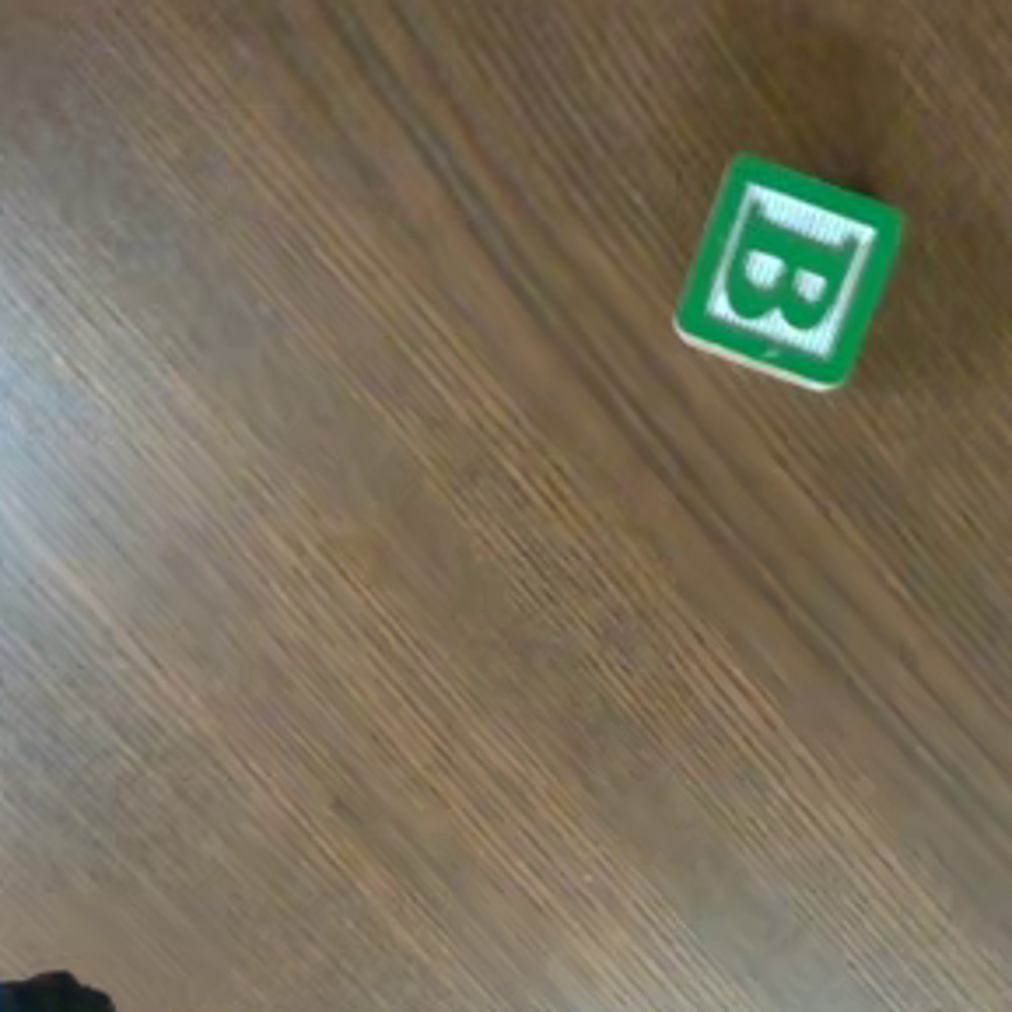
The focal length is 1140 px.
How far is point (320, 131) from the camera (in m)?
0.215
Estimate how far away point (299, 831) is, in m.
0.242
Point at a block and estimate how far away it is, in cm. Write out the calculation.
Location: (803, 239)
Edges: (756, 365), (822, 184)
Size in pixels = √((822 - 756)² + (365 - 184)²) = 193 px
True size ≈ 3.1 cm
Distance from the camera = focal length × true size / size in pixels = 1140 × 3.1 / 193 = 18.3 cm
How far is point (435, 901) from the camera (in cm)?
24.3
